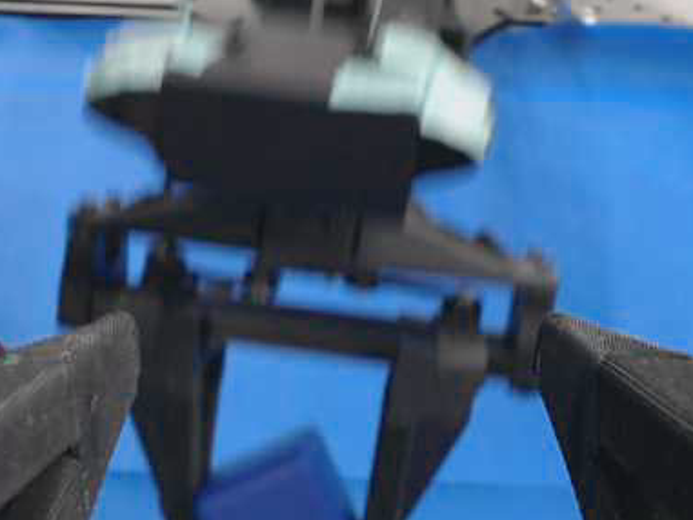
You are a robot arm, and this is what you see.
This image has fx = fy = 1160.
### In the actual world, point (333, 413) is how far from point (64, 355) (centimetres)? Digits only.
37.9

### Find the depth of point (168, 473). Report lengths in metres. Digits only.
0.300

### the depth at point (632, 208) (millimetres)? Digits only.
614

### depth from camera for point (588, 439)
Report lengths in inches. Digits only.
5.7

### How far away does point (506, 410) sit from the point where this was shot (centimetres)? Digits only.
51.9

